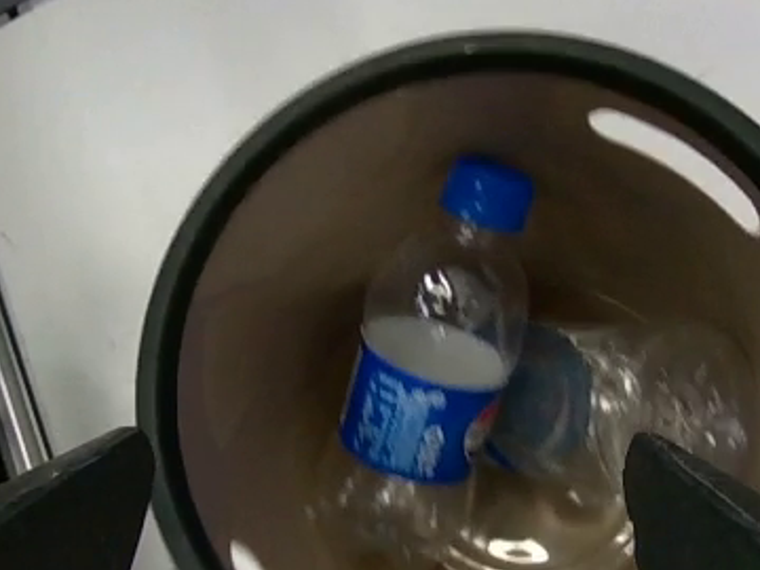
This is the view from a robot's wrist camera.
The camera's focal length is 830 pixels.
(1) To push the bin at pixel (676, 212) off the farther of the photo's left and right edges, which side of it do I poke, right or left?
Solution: right
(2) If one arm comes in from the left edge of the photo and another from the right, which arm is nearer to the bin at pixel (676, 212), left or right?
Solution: right
